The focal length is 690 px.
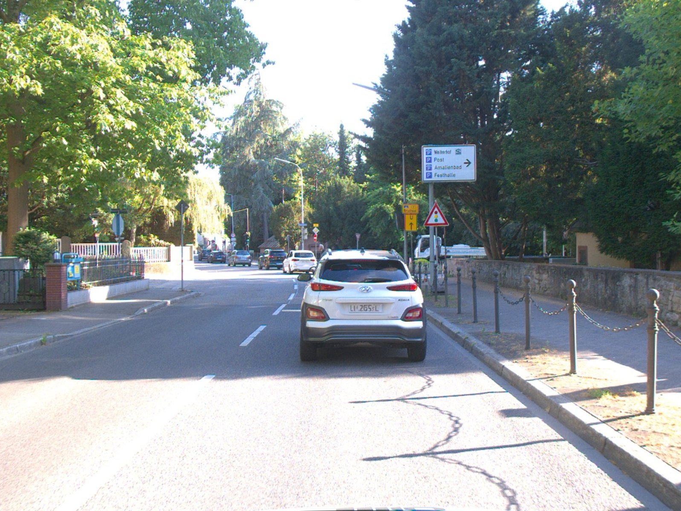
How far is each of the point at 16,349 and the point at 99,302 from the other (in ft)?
32.6

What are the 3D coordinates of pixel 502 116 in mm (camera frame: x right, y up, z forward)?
(6505, 5330, 27418)

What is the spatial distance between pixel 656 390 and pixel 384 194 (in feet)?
202

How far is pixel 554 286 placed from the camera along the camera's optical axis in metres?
19.1

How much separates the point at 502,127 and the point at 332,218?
142 ft

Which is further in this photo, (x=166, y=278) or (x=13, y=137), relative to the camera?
(x=166, y=278)

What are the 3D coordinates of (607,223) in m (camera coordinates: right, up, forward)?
(8.10, 0.93, 20.72)

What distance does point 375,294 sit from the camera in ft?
30.4

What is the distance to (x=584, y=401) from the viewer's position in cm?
657

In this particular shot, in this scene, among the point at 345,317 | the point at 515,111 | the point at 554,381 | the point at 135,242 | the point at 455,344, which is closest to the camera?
the point at 554,381

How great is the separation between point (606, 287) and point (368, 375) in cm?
882

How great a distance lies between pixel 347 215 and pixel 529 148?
153ft

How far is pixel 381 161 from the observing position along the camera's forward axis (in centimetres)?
3603

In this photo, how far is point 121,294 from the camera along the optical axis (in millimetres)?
23545

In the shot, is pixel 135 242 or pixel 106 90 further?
pixel 135 242

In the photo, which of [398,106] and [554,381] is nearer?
[554,381]

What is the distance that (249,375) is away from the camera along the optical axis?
8658mm

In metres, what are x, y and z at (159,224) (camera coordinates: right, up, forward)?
(-12.86, 2.10, 49.15)

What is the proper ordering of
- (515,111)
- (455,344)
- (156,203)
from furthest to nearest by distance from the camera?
(156,203)
(515,111)
(455,344)

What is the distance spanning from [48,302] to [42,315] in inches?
34.6

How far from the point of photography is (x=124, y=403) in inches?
281

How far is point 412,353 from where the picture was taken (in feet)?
32.3

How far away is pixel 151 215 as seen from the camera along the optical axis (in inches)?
1909
